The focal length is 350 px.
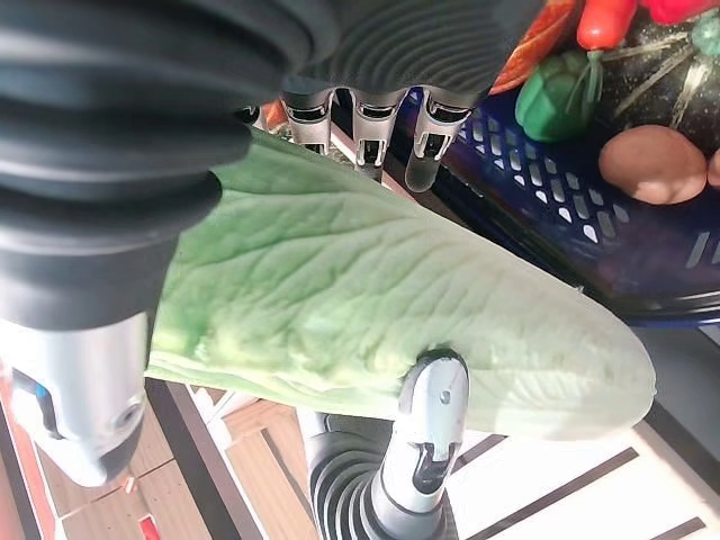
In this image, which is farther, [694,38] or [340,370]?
[694,38]

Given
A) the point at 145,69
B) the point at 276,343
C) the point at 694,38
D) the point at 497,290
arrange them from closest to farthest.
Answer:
the point at 145,69, the point at 276,343, the point at 497,290, the point at 694,38

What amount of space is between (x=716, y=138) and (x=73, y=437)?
0.542 m

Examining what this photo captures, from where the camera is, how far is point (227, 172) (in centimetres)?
9.1

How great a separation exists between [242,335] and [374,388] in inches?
1.70

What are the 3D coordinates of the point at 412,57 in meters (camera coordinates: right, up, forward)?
(0.015, 0.048, 0.076)

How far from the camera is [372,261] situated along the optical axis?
0.101m

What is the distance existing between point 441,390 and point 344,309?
0.125 feet

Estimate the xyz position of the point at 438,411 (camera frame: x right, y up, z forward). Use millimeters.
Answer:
(29, -38, 109)

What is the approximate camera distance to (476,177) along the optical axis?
40.9cm

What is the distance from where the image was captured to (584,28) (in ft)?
1.154

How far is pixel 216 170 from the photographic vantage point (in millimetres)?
90

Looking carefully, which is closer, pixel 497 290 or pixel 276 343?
pixel 276 343

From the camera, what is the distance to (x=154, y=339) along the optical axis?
0.286 ft

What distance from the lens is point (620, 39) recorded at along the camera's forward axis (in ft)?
1.152

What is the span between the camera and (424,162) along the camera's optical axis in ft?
0.528

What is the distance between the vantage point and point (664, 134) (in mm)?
369

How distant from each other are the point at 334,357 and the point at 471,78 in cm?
8.1

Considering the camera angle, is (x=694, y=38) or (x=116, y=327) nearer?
(x=116, y=327)

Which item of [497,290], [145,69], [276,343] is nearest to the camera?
[145,69]

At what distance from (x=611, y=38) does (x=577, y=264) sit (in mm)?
224

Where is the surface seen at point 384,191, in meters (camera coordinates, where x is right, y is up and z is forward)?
(0.013, 0.029, 0.108)
